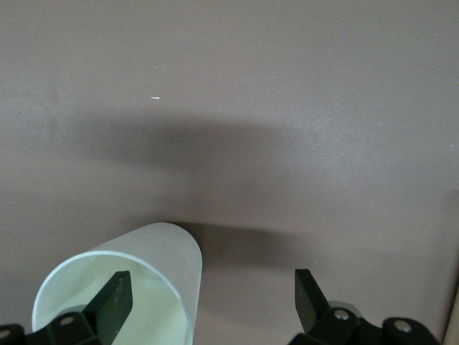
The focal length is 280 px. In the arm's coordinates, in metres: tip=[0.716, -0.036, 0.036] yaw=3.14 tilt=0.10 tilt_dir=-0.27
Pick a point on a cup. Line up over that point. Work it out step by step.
Cup: pixel (154, 270)
Where the gripper would land: (220, 252)
Gap right in the image ≈ -0.019 m
Gap up in the image ≈ 0.022 m, ignoring height (the point only appears below the landing spot because of the viewpoint)
Image right, in the arm's axes = (cos(yaw), sin(yaw)) = (cos(3.14), sin(3.14)) = (-1.000, 0.002)
Image up, in the arm's axes = (-sin(yaw), cos(yaw)) = (-0.002, -1.000)
Move = gap right × image right + gap up × image up = -0.019 × (-1.000, 0.002) + 0.022 × (-0.002, -1.000) = (0.019, -0.022) m
Goal = tip + move = (0.716, -0.036) + (0.019, -0.022) = (0.735, -0.058) m
Distance to move = √(0.019² + (-0.022)²) = 0.029 m
Already lined up (within 0.02 m)? 0.029 ≥ 0.02, so no
